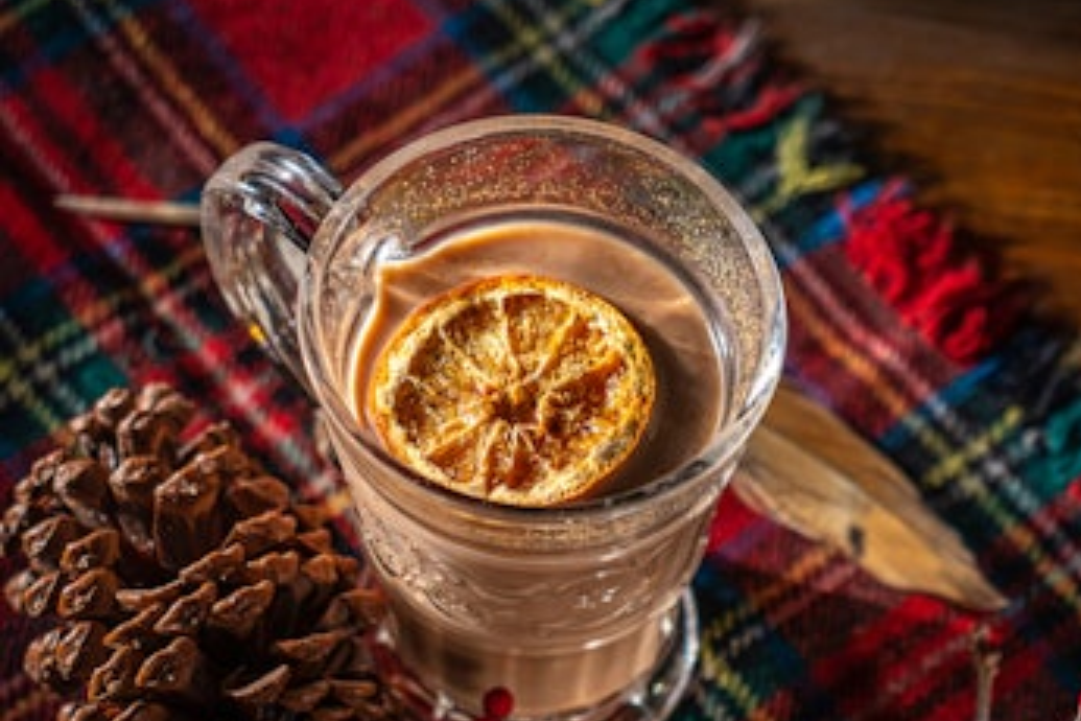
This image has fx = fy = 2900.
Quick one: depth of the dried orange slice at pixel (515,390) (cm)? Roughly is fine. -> Roughly 58 cm from the viewpoint.
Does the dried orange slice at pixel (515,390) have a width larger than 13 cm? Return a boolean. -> False
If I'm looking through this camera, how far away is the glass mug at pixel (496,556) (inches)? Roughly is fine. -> The camera is 22 in from the glass mug at pixel (496,556).
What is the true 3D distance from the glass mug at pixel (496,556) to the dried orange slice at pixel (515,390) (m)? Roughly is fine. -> ~0.04 m
